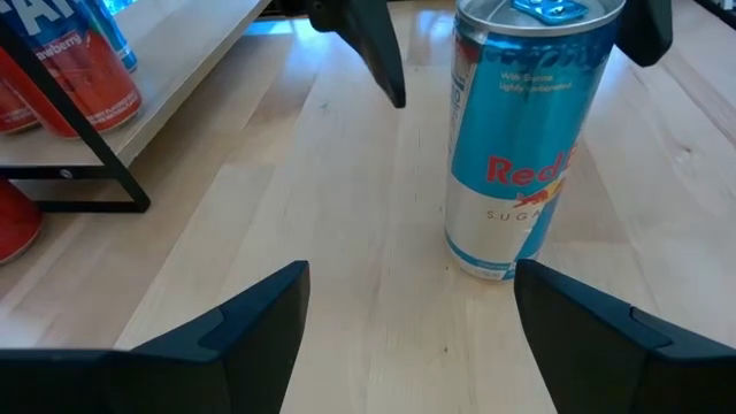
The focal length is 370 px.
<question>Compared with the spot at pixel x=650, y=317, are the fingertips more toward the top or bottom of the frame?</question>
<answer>The fingertips are closer to the top edge than the spot at pixel x=650, y=317.</answer>
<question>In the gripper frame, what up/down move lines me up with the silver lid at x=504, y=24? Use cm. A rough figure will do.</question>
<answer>Move the gripper 7 centimeters up.</answer>
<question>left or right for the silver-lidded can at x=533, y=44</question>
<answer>Right, judging by the image.</answer>
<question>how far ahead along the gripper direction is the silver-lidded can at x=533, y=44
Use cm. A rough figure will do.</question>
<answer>About 3 centimeters.</answer>
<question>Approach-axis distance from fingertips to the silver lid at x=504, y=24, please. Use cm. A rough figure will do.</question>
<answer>Around 3 centimeters to go.</answer>
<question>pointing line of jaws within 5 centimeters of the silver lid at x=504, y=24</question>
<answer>No.</answer>
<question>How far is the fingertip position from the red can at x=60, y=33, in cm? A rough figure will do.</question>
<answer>roughly 25 centimeters</answer>
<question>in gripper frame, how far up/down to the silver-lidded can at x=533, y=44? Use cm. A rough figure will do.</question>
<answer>It's 6 centimeters up.</answer>
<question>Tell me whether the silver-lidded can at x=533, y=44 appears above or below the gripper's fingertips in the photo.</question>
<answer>The silver-lidded can at x=533, y=44 appears above the gripper's fingertips in the photo.</answer>
